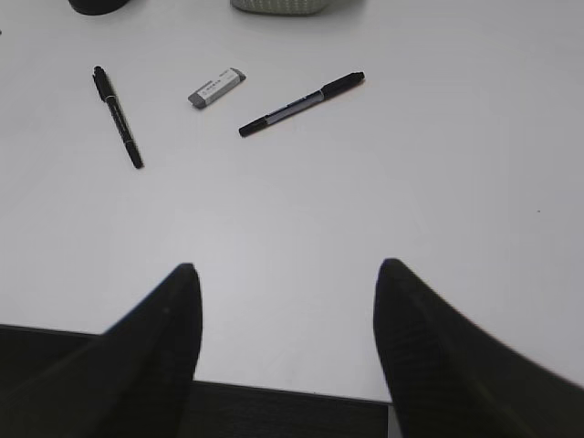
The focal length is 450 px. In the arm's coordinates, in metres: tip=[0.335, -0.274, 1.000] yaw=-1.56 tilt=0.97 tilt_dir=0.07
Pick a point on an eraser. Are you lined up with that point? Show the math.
Eraser: pixel (217, 87)
Where the gripper would land if lowered vertically: (311, 401)
Offset right in the image ≈ -0.081 m
Offset up in the image ≈ 0.287 m
Image right, in the arm's axes = (cos(yaw), sin(yaw)) = (cos(-1.56), sin(-1.56)) = (0.011, -1.000)
Image up, in the arm's axes = (-sin(yaw), cos(yaw)) = (1.000, 0.011)
Move = offset right * image right + offset up * image up = -0.081 * (0.011, -1.000) + 0.287 * (1.000, 0.011) = (0.286, 0.084) m
Goal = tip + move = (0.335, -0.274) + (0.286, 0.084) = (0.621, -0.190) m
Distance to move = sqrt(0.286^2 + 0.084^2) = 0.298 m
Lined up (within 0.02 m)? 0.298 >= 0.02, so no
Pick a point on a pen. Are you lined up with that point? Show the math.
Pen: pixel (301, 102)
Where the gripper would land if lowered vertically: (311, 401)
Offset right in the image ≈ 0.002 m
Offset up in the image ≈ 0.264 m
Image right, in the arm's axes = (cos(yaw), sin(yaw)) = (cos(-1.56), sin(-1.56)) = (0.011, -1.000)
Image up, in the arm's axes = (-sin(yaw), cos(yaw)) = (1.000, 0.011)
Move = offset right * image right + offset up * image up = 0.002 * (0.011, -1.000) + 0.264 * (1.000, 0.011) = (0.264, 0.001) m
Goal = tip + move = (0.335, -0.274) + (0.264, 0.001) = (0.599, -0.273) m
Distance to move = sqrt(0.264^2 + 0.001^2) = 0.264 m
Lined up (within 0.02 m)? 0.264 >= 0.02, so no
